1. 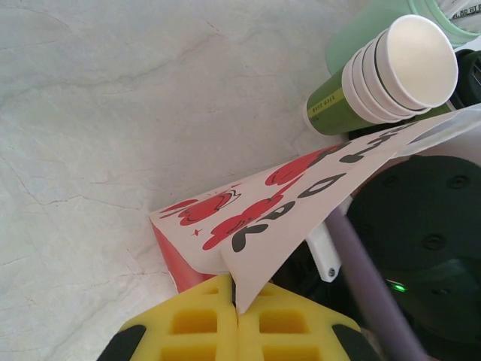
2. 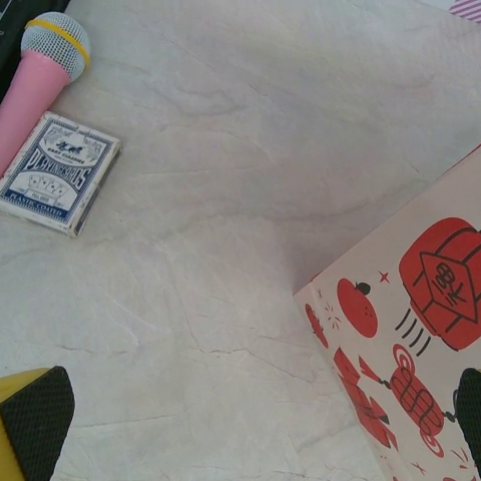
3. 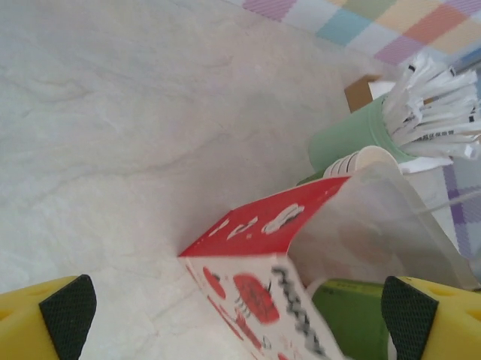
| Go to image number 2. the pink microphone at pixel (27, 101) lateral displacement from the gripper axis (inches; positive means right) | -7.4 |
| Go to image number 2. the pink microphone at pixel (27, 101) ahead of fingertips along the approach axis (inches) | 10.3 |
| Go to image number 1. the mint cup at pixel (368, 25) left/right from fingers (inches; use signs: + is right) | 6.4 |
